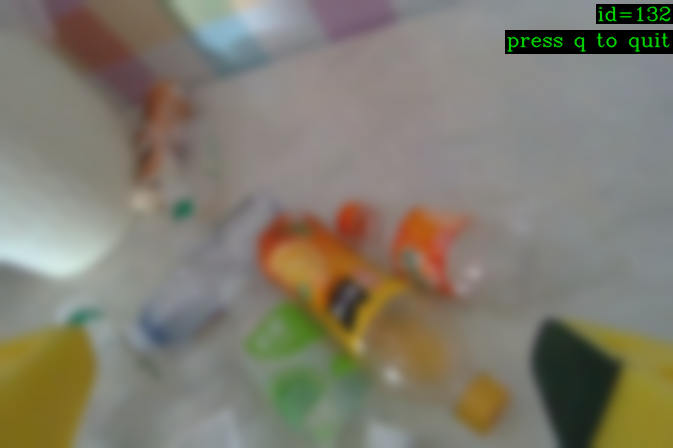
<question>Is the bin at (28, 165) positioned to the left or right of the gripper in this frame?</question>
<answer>Left, no doubt.</answer>
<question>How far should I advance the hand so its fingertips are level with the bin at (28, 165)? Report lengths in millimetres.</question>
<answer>322 mm or so.</answer>
